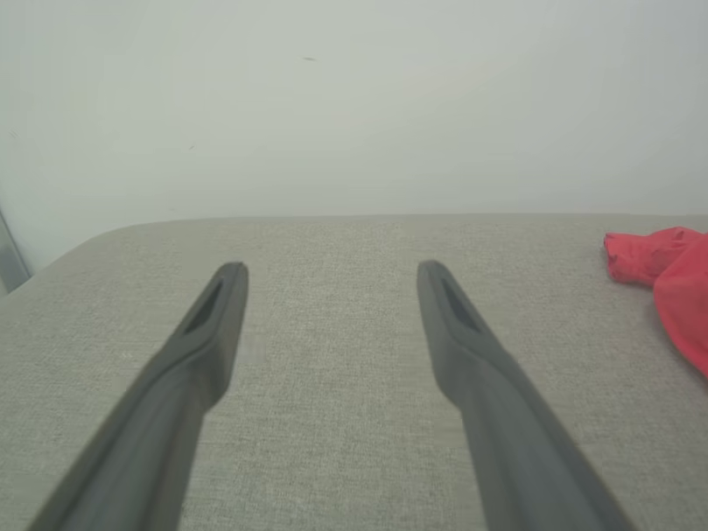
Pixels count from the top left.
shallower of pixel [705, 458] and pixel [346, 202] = pixel [705, 458]
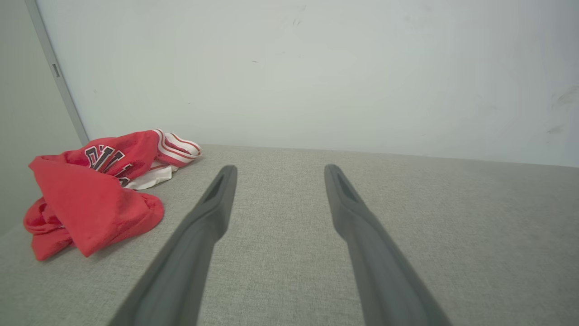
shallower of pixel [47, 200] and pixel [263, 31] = pixel [47, 200]
